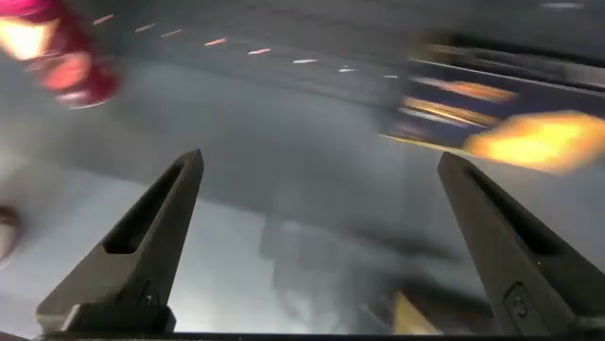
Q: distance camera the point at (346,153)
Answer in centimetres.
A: 34.6
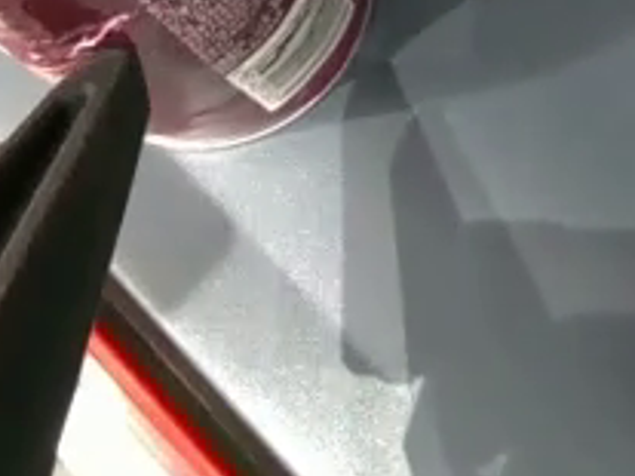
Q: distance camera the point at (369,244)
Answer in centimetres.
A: 20.2
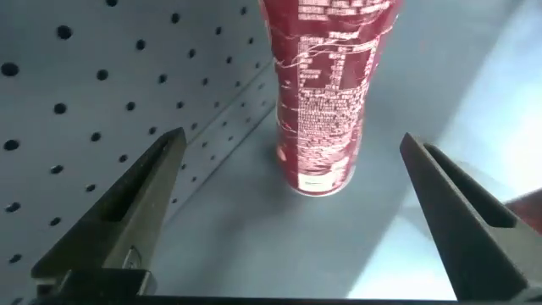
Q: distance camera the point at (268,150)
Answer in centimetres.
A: 26.8
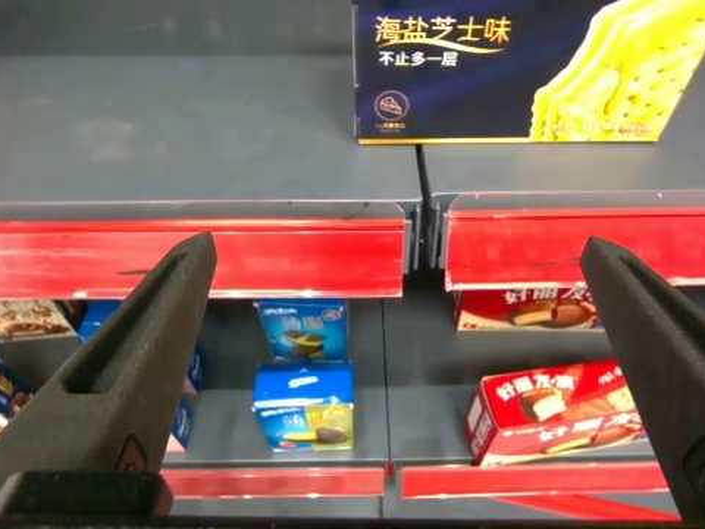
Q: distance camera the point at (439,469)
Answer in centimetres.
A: 55.3
